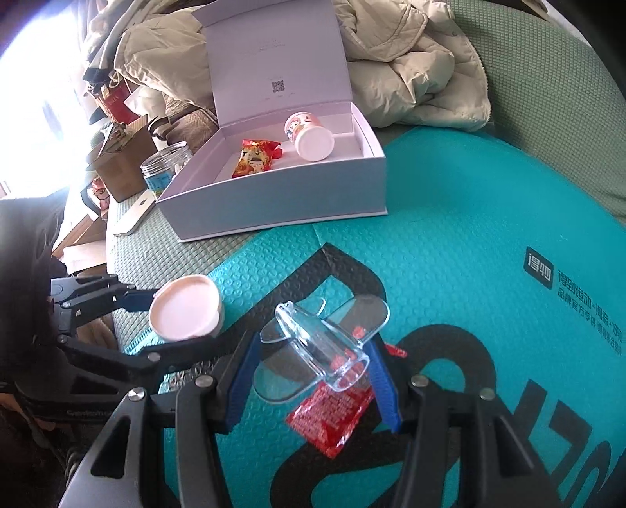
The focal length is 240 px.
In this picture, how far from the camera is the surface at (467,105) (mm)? The surface at (467,105) sits about 275 millimetres away.
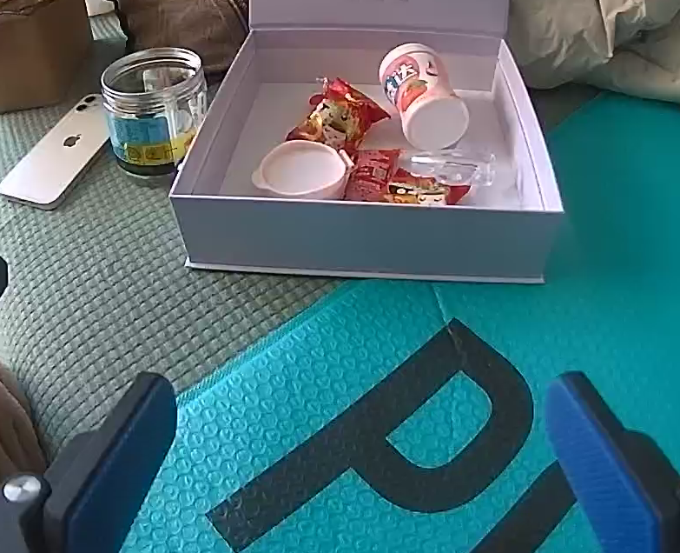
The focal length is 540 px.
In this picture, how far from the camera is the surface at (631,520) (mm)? The surface at (631,520) sits about 71 millimetres away.
